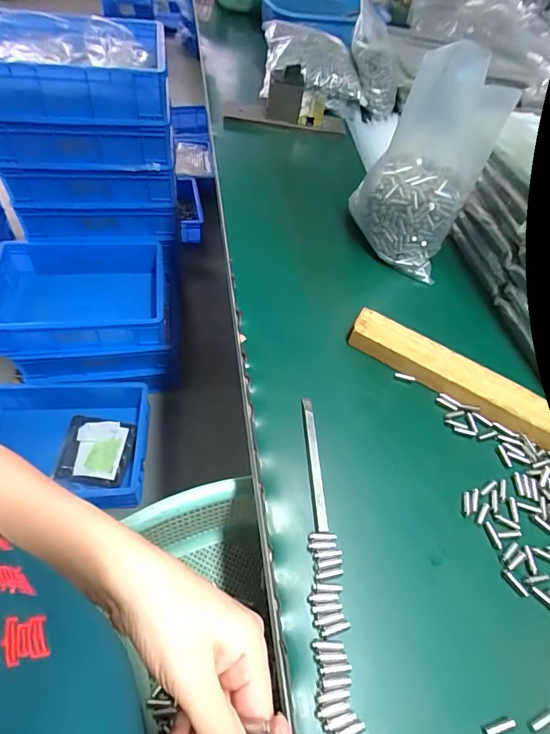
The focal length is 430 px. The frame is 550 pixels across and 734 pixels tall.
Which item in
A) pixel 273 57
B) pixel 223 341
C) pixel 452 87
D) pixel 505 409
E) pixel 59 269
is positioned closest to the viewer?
pixel 505 409

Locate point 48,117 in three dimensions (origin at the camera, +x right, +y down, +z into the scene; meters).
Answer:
(-0.481, -0.529, 0.903)

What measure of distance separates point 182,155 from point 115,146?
34.60 inches

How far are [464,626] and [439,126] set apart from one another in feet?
1.661

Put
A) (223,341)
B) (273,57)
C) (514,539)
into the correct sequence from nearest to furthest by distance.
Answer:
(514,539) < (273,57) < (223,341)

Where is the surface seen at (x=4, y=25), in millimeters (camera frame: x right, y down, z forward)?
(-611, -770, 959)

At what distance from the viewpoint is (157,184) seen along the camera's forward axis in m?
1.060

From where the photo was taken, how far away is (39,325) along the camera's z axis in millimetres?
963

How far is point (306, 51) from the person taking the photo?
0.725m

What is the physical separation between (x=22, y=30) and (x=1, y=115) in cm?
26.6

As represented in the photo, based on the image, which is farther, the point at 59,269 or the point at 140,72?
the point at 59,269

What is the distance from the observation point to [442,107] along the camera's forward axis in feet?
1.562

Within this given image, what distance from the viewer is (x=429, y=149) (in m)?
0.519

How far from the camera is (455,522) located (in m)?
0.355

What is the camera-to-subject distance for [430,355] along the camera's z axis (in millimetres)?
433

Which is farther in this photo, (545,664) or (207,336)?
(207,336)

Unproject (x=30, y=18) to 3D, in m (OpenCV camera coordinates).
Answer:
(-0.558, -0.795, 0.972)

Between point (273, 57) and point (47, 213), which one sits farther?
point (47, 213)

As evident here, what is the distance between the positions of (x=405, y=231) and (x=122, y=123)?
0.763 m

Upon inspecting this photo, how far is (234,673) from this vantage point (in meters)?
0.224

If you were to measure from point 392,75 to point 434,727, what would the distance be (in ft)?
2.844

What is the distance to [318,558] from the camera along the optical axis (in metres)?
0.320

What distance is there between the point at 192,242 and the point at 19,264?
635 mm
